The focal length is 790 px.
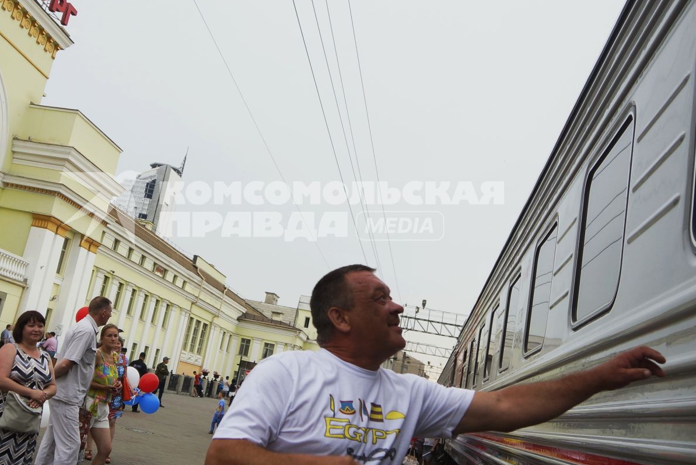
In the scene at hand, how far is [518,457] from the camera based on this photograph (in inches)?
194

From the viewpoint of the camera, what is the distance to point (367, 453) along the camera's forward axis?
7.18ft

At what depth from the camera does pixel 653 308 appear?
2.66m

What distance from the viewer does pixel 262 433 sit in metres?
2.00

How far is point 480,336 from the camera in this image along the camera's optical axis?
11.3 metres

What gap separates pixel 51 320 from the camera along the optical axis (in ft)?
99.0

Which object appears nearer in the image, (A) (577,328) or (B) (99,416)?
(A) (577,328)

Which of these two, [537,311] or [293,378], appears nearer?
[293,378]

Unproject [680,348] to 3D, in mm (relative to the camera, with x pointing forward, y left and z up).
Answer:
(2326, -929, -325)

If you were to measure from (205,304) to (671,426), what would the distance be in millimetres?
55502

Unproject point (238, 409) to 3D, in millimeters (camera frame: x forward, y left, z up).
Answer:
(2015, 280, -452)

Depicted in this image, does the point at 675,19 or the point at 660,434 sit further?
the point at 675,19

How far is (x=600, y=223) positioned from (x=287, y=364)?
7.38ft

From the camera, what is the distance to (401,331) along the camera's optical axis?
2.38 meters

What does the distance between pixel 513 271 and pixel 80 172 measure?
80.7 ft

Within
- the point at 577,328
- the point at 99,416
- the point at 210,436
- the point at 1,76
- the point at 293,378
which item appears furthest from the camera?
the point at 1,76

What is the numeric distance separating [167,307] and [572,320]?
46.1m

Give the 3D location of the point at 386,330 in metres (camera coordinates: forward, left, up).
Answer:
(2.29, -0.11, -0.28)

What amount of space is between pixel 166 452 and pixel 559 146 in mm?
9661

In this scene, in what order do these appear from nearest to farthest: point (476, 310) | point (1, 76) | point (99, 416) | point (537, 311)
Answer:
1. point (537, 311)
2. point (99, 416)
3. point (476, 310)
4. point (1, 76)

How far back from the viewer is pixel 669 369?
2345 mm

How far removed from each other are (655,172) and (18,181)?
2827cm

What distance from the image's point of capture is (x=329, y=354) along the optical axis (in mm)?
2331
